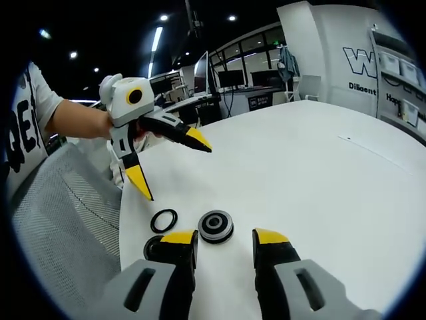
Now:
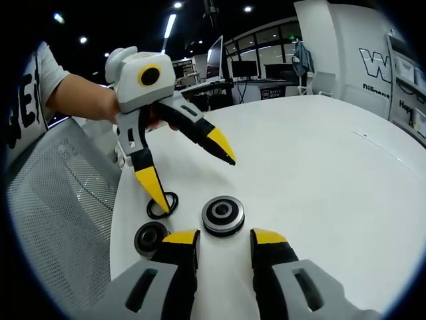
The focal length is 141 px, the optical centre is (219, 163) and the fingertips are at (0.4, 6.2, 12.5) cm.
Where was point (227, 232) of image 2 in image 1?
[219, 239]
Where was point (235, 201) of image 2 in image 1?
[225, 214]
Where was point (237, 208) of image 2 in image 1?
[227, 220]
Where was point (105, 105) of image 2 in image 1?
[99, 124]
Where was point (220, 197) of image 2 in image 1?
[213, 211]
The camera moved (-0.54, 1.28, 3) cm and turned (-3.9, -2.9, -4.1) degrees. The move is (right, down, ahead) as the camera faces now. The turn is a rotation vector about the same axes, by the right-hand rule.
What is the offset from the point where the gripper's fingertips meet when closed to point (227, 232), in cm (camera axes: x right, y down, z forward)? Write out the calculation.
Match in image 1: (219, 239)
Lens distortion: small
Corrected for the turn = (219, 239) rotated by (3.9, 2.9, 4.1) degrees = (221, 227)
Parallax in x = 221 − 227 = -6 px, too small to triangulate
Depth ≈ 12.1 cm
Right of the camera ≈ 0.7 cm
Down from the camera ≈ 6.5 cm
Offset = (right, down, depth) − fingertips = (0.7, 6.5, 12.1) − (0.4, 6.2, 12.5) = (0.3, 0.3, -0.4) cm
Between the fingers? yes
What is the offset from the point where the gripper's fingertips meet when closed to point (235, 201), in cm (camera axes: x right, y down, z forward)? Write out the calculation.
Match in image 1: (225, 214)
Lens distortion: small
Corrected for the turn = (225, 214) rotated by (3.9, 2.9, 4.1) degrees = (229, 204)
Parallax in x = 229 − 235 = -6 px, too small to triangulate
Depth ≈ 14.0 cm
Right of the camera = (x − centre x) × depth ÷ focal length = (235 − 219) × 14.0 ÷ 141 = 1.6 cm
Down from the camera = (y − centre y) × depth ÷ focal length = (201 − 163) × 14.0 ÷ 141 = 3.8 cm
Offset = (right, down, depth) − fingertips = (1.6, 3.8, 14.0) − (0.4, 6.2, 12.5) = (1.2, -2.4, 1.5) cm
Between the fingers? no
